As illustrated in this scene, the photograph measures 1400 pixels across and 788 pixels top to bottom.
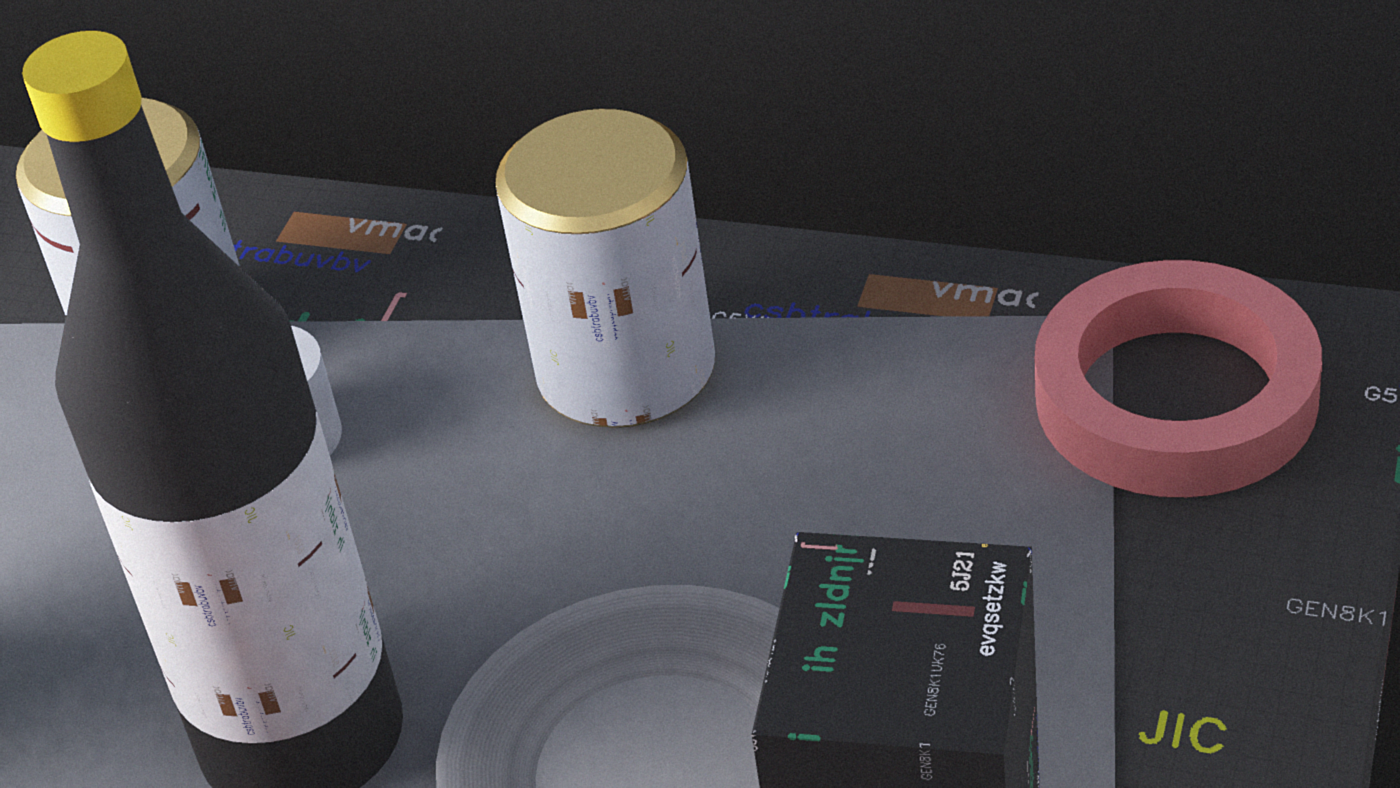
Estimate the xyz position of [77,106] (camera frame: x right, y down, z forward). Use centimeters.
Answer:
(-17.6, -8.1, 73.7)

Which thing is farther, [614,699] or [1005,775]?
[614,699]

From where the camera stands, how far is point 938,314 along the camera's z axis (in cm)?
107.9

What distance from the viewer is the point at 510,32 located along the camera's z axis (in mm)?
1450

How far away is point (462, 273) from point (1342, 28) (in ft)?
1.54

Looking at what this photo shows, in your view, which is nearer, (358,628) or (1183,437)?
(358,628)

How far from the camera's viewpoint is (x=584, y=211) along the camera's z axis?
975 millimetres

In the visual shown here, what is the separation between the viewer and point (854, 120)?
1423mm

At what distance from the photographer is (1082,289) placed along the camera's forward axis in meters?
1.04

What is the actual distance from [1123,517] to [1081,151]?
1.466 ft

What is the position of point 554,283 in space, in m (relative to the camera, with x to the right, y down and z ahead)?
(-0.056, -0.042, 0.995)

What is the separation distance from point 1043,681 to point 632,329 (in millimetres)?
211

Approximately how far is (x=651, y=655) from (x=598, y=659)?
1.9 cm

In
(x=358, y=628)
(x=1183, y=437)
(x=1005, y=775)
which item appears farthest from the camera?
(x=1183, y=437)

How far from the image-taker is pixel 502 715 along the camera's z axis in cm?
92.9

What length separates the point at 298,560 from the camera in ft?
2.79

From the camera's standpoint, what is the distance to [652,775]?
35.90 inches

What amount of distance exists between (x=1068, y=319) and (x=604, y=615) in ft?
0.74

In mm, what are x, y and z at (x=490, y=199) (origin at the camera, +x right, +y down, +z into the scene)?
(-94, -87, 1167)

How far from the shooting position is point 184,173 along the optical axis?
102.6cm

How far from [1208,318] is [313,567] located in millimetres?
389

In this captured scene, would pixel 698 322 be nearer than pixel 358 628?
No

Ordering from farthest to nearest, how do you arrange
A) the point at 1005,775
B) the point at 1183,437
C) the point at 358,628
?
the point at 1183,437 > the point at 358,628 > the point at 1005,775
